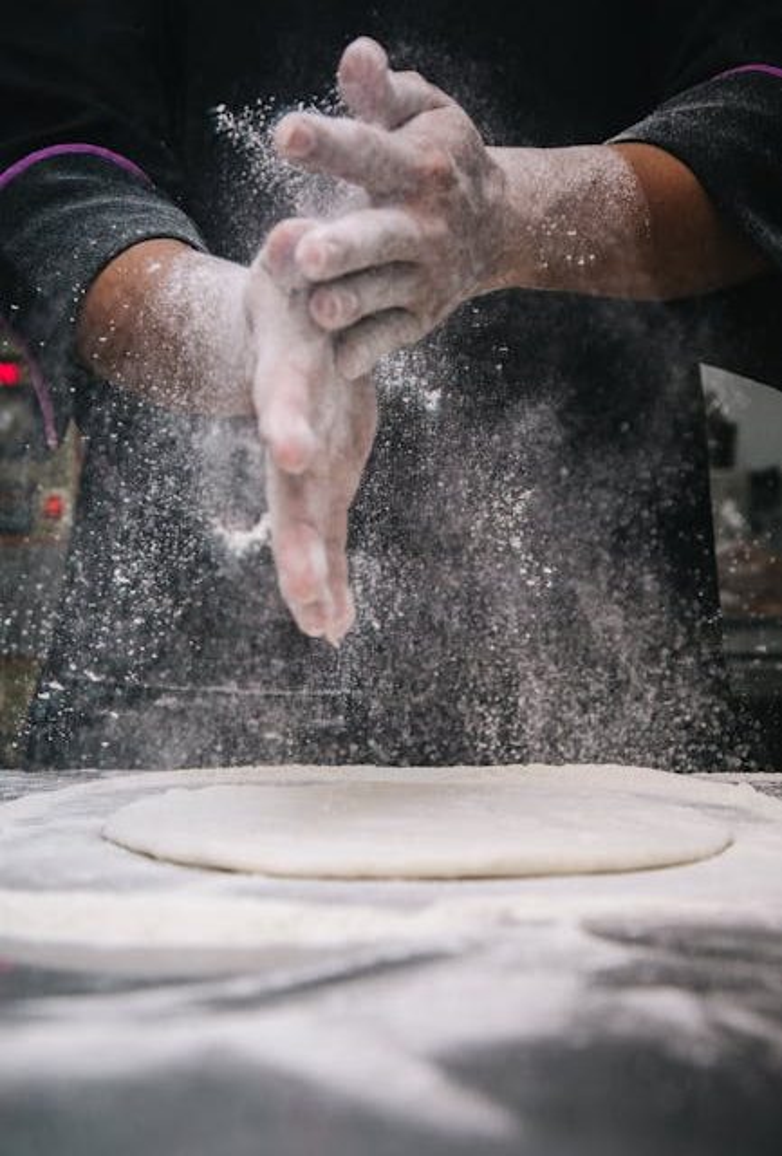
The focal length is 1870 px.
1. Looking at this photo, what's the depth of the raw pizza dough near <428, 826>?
Depth: 81.4 cm.
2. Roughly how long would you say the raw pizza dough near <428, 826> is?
It's 27.0 cm long.
